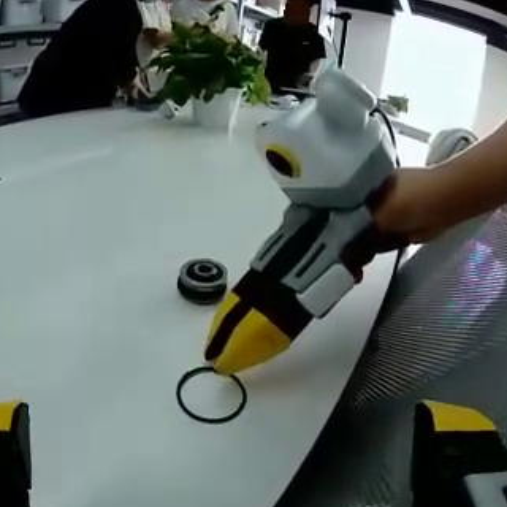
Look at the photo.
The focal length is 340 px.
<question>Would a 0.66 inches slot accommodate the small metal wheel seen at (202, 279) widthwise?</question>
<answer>no</answer>
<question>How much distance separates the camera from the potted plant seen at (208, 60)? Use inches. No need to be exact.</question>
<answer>31</answer>
